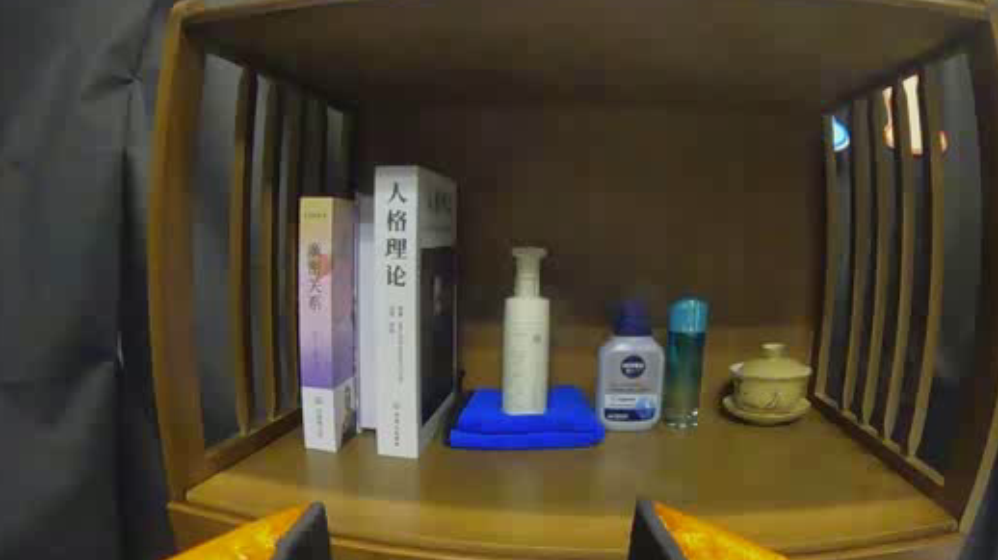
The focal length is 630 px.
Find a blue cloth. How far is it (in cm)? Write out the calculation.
Pixel: (486, 428)
Edge pixels: (456, 420), (593, 415)
Size in pixels = sqrt((593 - 456)**2 + (420 - 415)**2) = 137 px
Physical size ~ 12.8 cm
Distance = focal length * physical size / size in pixels = 630 * 12.8 / 137 = 58.9 cm
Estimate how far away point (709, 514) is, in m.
0.386
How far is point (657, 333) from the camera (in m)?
0.699
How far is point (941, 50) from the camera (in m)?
0.365
